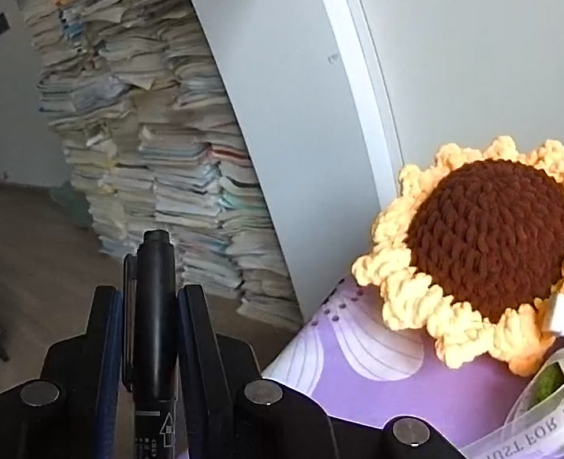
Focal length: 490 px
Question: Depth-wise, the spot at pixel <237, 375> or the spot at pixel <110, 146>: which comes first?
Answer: the spot at pixel <237, 375>

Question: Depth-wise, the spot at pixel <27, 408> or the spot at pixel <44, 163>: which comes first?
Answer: the spot at pixel <27, 408>

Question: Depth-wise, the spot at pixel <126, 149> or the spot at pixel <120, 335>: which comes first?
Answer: the spot at pixel <120, 335>

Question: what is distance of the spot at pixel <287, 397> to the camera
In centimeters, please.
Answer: 8.3 cm

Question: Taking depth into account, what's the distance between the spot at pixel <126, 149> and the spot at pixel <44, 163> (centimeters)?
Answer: 135.4 cm

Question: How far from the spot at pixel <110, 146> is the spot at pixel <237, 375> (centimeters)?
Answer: 133.3 cm

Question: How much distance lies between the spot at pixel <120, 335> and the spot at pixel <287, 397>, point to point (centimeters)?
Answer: 4.4 cm

